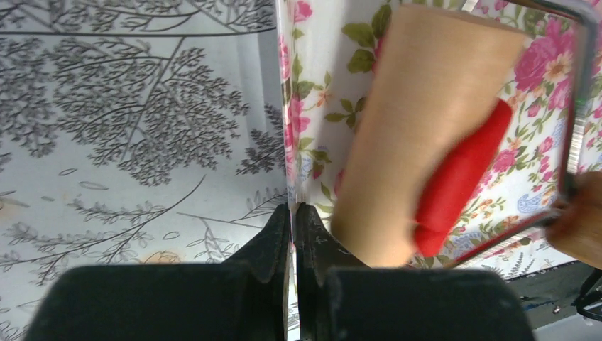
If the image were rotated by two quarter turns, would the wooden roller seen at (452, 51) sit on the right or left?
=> Left.
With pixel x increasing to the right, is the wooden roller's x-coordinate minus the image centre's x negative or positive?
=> Positive.
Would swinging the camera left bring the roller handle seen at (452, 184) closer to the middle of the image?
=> No.
